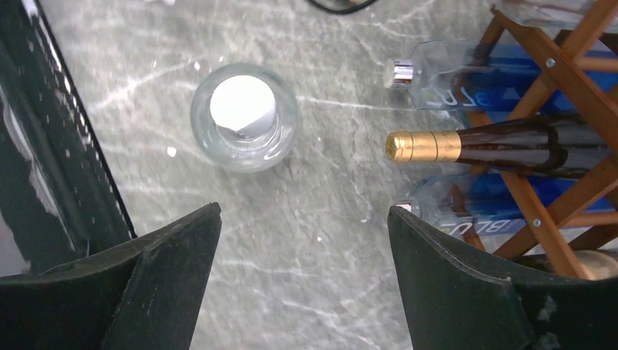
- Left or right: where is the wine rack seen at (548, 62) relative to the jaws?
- Confirmed: right.
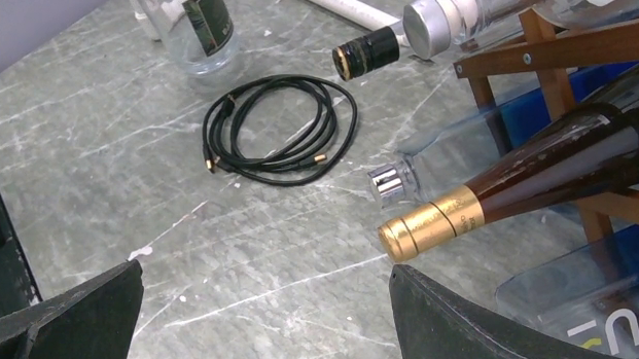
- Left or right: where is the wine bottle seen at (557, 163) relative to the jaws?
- Confirmed: right.
